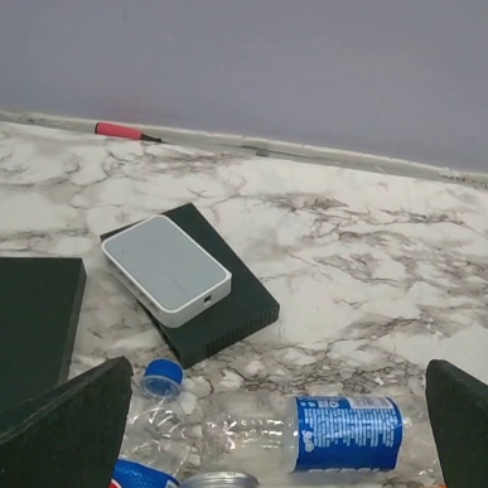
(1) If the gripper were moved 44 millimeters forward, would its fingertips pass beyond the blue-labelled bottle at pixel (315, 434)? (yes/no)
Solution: no
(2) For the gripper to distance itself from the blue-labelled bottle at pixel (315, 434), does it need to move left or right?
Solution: left
